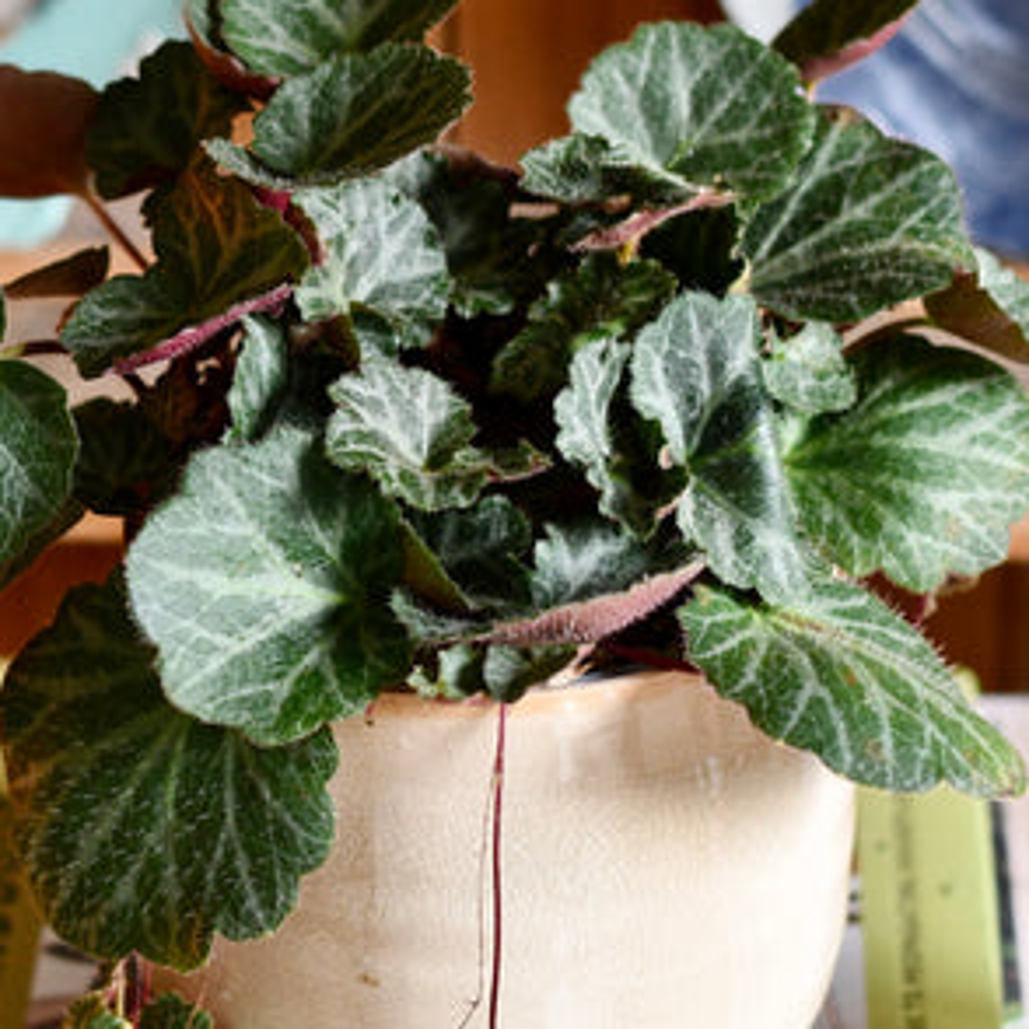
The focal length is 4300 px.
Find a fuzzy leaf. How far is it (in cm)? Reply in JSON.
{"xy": [148, 796], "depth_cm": 72.7}
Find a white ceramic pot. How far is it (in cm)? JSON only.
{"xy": [589, 932], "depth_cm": 76.4}
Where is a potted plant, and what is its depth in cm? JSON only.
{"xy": [425, 554], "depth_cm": 72.1}
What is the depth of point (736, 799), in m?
0.767
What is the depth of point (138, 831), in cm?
72.6
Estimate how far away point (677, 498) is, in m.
0.732
